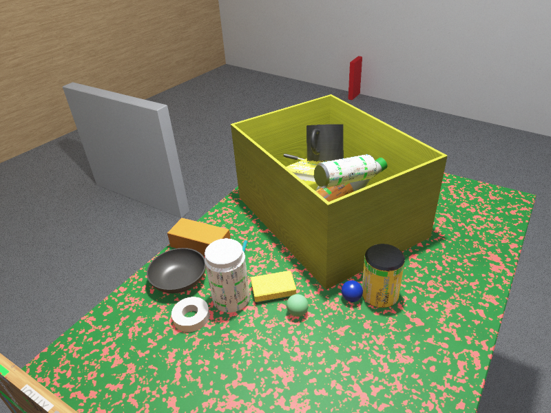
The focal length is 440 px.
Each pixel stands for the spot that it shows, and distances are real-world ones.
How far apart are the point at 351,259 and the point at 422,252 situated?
19.3 centimetres

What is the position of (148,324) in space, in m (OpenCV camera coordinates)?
(-0.251, 0.233, 0.873)

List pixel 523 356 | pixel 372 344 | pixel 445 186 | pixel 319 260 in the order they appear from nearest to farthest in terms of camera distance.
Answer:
pixel 372 344 < pixel 319 260 < pixel 445 186 < pixel 523 356

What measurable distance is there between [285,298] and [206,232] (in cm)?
25.1

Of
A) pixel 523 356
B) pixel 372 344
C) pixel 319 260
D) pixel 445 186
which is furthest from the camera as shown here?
pixel 523 356

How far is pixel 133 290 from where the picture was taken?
94.8cm

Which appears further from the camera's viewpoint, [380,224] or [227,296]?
[380,224]

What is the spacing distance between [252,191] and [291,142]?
0.193m

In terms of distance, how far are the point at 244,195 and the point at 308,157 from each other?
0.206m

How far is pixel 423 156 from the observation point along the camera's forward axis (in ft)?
3.146

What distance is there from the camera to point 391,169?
106.7 centimetres

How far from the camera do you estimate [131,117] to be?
236.2 cm

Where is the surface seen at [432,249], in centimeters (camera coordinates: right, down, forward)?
(35.5, 9.8, 100.4)

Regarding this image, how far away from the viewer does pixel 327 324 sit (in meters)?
0.851

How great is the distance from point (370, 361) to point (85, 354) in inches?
20.65

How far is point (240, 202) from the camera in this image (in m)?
1.190

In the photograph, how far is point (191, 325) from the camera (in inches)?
33.18

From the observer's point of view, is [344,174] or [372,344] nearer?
[372,344]

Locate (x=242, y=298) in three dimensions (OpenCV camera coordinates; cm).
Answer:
(-6.4, 18.1, 87.2)

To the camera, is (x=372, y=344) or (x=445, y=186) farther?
(x=445, y=186)

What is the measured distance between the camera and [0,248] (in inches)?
97.82

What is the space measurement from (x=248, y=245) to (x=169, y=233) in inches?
7.33

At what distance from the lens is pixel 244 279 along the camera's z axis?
854 millimetres
